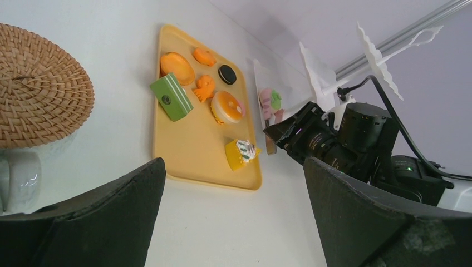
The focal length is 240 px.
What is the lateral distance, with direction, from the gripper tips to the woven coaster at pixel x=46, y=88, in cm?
Estimate: 14.0cm to the left.

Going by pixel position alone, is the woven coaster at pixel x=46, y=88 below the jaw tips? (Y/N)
N.

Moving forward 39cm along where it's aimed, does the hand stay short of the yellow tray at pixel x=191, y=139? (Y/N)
N

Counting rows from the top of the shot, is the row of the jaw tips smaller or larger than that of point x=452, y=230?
The row number is smaller for the jaw tips.

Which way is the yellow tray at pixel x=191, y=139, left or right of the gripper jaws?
Left, as far as I can tell.

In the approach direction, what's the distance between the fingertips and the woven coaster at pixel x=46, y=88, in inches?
Still 2.3in.

